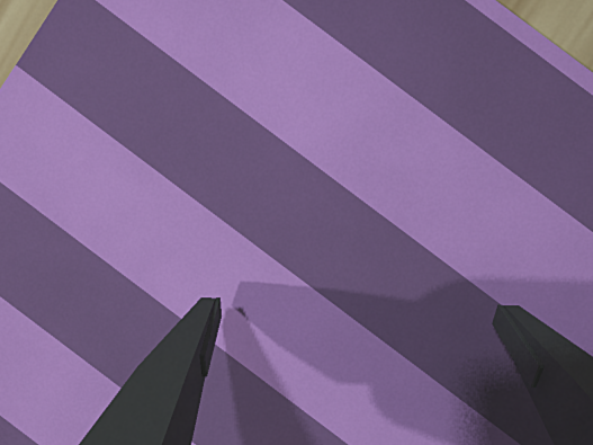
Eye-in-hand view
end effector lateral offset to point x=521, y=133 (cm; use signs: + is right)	+4.1
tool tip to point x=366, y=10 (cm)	7.6
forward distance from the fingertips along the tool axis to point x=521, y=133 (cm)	2.5
